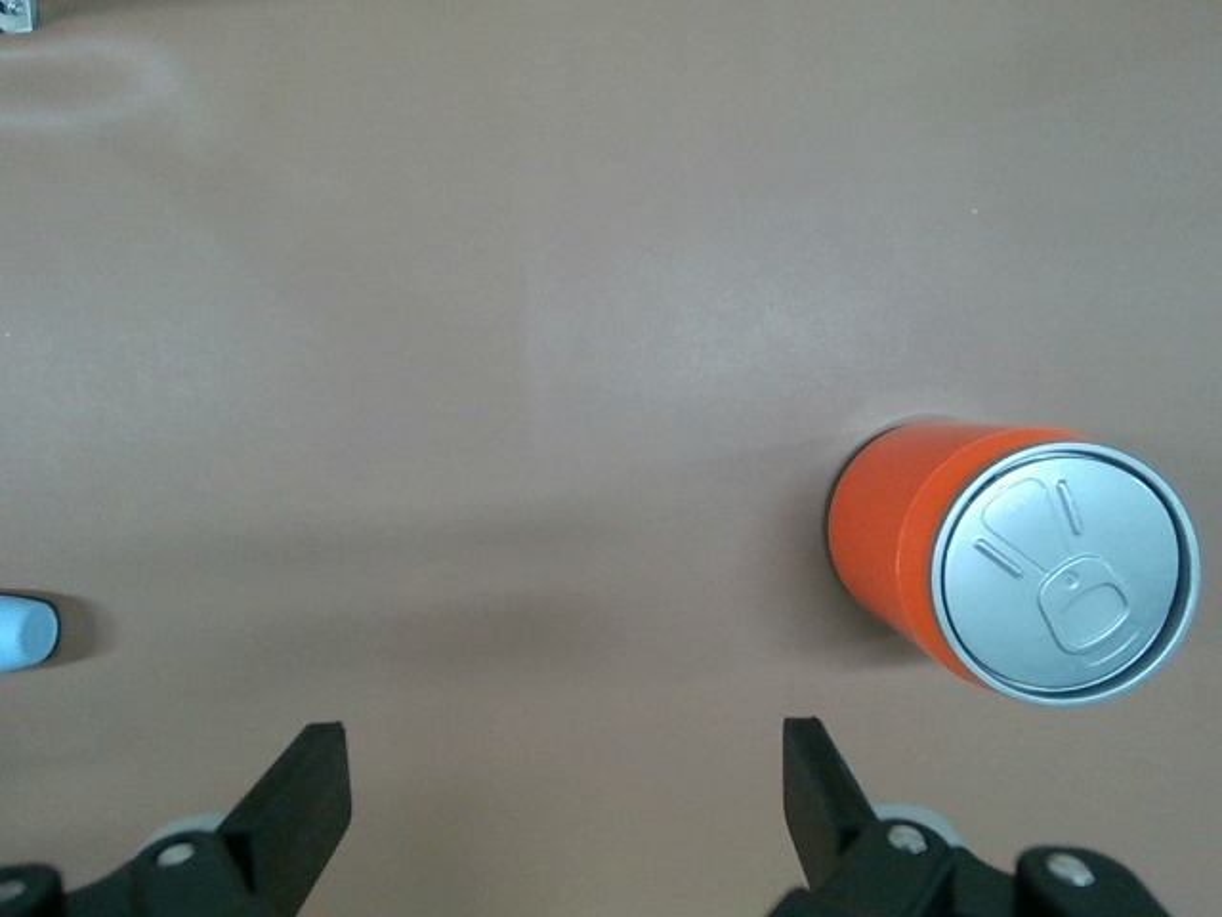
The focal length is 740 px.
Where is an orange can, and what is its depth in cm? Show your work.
Location: (1024, 553)
Edges: (967, 680), (1058, 430)
Size in pixels = √((1058 − 967)² + (680 − 430)²) = 266 px
Actual size ≈ 16.8 cm
Distance = focal length × actual size ÷ size in pixels = 740 × 16.8 ÷ 266 = 46.7 cm
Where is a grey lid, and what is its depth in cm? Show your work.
Location: (1066, 558)
Edges: (1066, 444), (1066, 703)
Size in pixels = 703 − 444 = 259 px
Actual size ≈ 16.5 cm
Distance = focal length × actual size ÷ size in pixels = 740 × 16.5 ÷ 259 = 47.1 cm
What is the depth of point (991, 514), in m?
0.457
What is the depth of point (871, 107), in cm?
62.8
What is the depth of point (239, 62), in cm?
63.4
